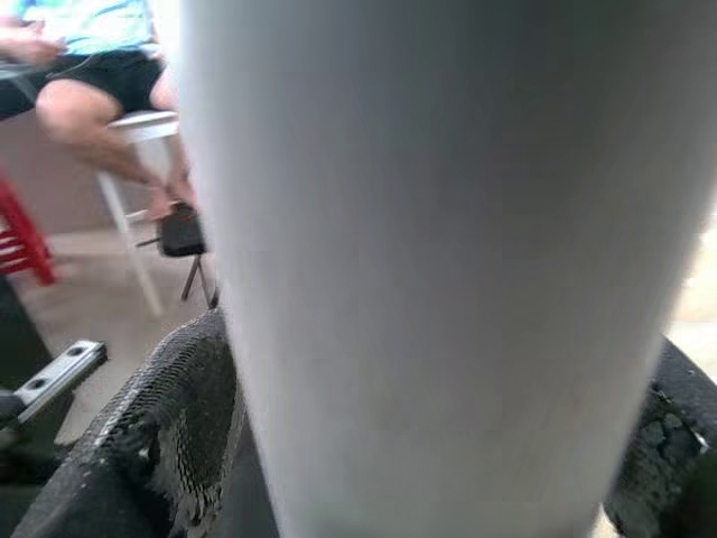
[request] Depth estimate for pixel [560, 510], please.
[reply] 6.0 cm
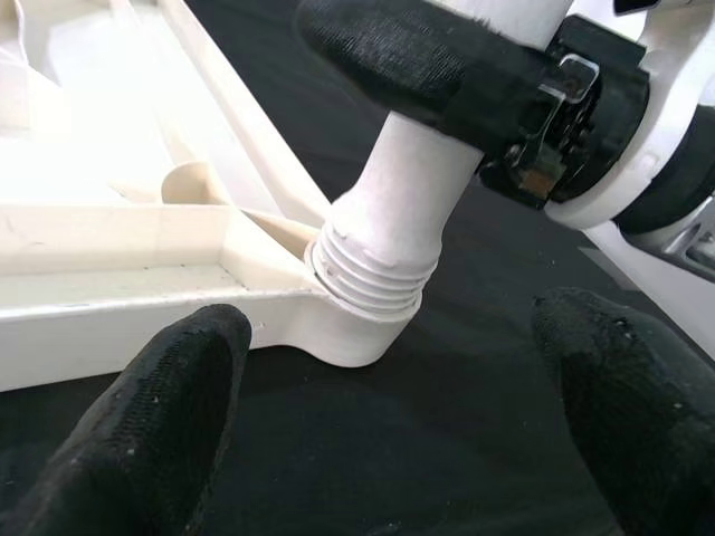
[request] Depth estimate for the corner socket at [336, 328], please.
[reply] 18.1 cm
